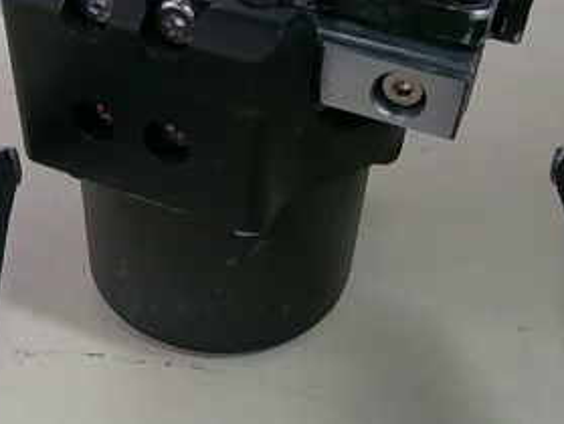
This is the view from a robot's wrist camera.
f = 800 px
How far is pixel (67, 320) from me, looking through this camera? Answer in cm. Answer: 13.5 centimetres.
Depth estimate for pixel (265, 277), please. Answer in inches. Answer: 4.7 inches.
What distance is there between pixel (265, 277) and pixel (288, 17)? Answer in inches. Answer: 1.9 inches.
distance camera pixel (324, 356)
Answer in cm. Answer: 13.4 centimetres.
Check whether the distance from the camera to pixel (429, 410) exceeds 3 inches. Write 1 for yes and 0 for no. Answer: 1
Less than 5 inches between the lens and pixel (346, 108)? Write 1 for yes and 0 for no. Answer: 1
